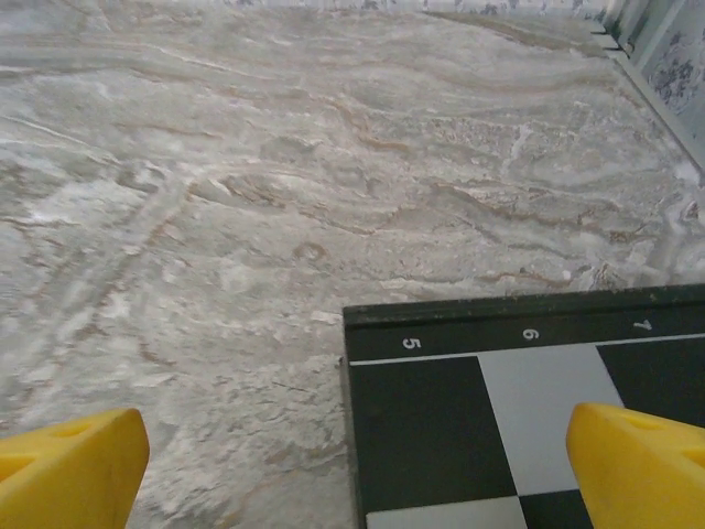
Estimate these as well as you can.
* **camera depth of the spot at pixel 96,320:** 180 millimeters
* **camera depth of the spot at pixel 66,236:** 205 millimeters
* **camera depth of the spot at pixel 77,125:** 254 millimeters
